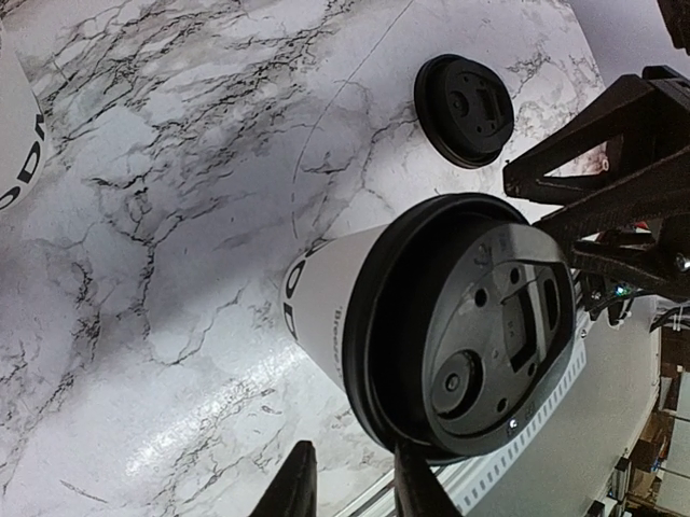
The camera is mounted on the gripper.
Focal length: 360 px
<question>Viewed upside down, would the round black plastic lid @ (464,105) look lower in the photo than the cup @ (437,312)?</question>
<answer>yes</answer>
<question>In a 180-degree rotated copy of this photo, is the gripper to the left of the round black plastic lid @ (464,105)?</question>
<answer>no</answer>
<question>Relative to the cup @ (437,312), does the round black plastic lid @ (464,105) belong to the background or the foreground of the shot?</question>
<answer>the background</answer>
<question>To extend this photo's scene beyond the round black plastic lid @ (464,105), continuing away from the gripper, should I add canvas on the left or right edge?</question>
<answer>right</answer>
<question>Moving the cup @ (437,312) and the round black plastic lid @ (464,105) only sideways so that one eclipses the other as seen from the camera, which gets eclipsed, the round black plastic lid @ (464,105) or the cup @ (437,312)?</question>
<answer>the round black plastic lid</answer>
